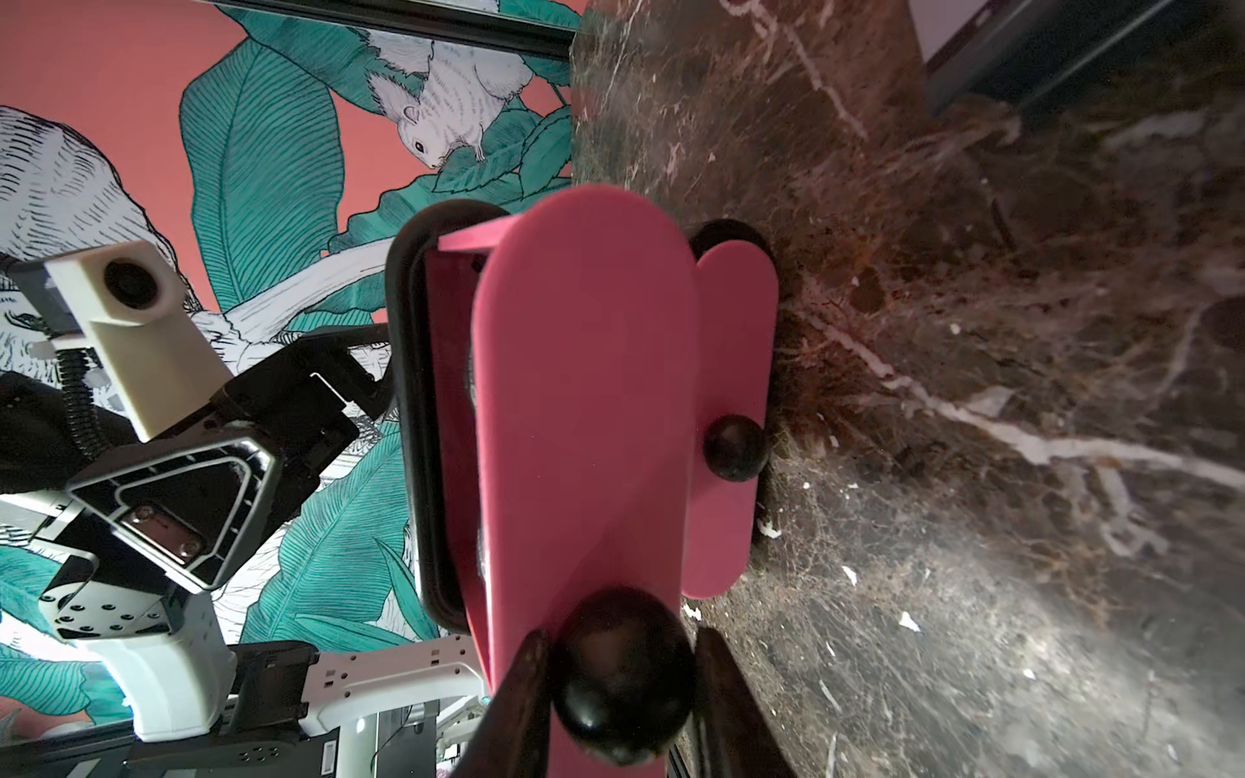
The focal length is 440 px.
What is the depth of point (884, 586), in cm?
17.5
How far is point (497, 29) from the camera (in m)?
0.650
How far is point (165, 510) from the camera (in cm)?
17.9
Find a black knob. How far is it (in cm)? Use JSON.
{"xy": [736, 452], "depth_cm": 20.4}
